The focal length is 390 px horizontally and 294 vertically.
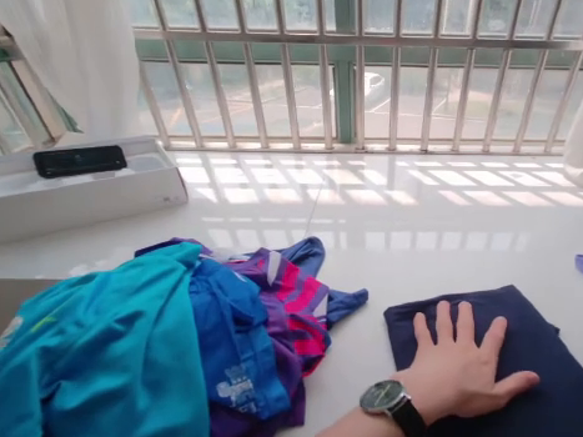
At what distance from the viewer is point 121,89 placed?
110.3cm

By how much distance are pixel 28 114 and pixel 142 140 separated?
466mm

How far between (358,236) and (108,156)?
0.898 metres

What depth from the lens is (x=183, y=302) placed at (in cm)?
43.6

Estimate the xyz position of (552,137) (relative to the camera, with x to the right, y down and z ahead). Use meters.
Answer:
(0.790, -0.327, 1.011)

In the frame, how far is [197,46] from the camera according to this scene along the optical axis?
108.3 cm

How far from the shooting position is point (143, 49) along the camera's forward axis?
3.532 ft

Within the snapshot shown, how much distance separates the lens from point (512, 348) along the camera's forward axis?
398 millimetres

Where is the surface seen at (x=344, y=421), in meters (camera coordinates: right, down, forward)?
(0.044, 0.208, 0.318)

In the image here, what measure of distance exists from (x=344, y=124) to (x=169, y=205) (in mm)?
595

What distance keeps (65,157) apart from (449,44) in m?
0.999

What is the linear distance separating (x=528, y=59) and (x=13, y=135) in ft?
4.717

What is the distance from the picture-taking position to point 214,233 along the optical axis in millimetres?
1740

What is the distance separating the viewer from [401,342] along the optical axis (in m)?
0.445

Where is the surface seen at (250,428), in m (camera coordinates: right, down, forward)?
(-0.029, 0.236, 0.371)

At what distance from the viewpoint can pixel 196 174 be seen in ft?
4.055

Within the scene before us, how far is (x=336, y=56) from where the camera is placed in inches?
41.54
